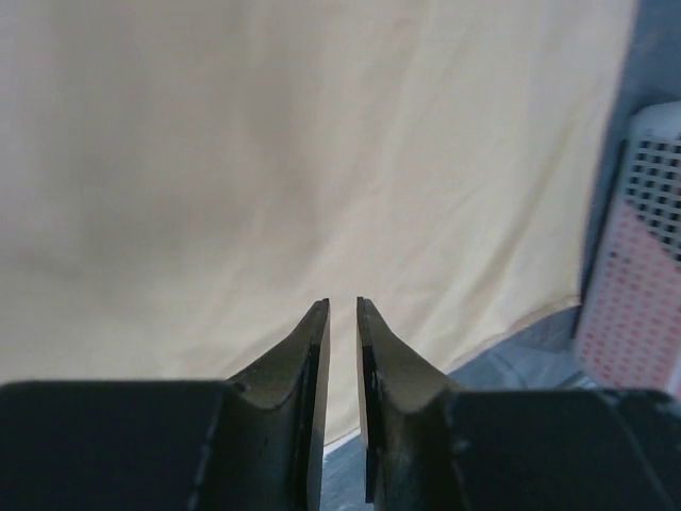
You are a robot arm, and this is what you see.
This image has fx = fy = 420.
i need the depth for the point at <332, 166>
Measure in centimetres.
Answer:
19.6 centimetres.
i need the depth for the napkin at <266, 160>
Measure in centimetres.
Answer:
17.5 centimetres.
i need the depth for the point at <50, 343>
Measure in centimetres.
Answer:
14.8 centimetres.
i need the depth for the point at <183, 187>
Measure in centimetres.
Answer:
15.8 centimetres.
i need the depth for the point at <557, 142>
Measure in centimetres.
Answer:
31.1 centimetres.
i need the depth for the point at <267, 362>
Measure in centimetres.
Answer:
9.1 centimetres.
